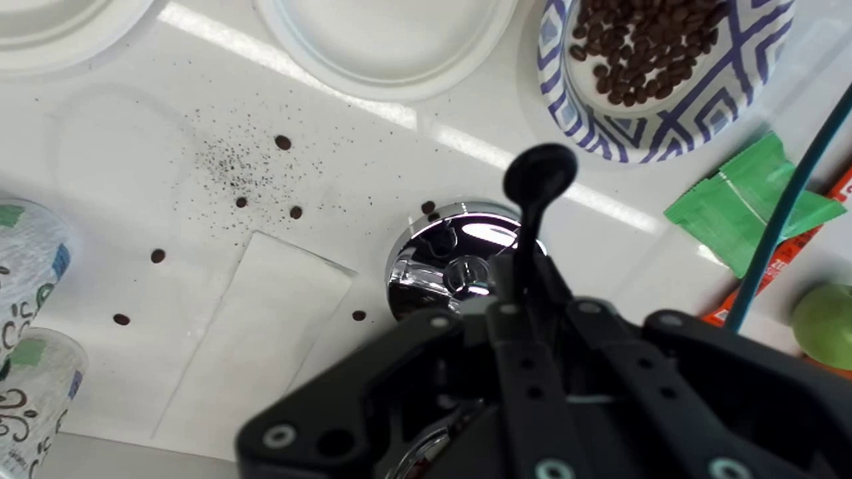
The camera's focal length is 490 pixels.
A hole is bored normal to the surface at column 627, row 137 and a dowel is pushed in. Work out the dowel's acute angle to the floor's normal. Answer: around 66°
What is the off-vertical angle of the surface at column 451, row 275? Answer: around 82°
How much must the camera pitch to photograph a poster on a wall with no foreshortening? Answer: around 60°
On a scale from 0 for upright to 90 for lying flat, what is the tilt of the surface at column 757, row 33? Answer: around 28°
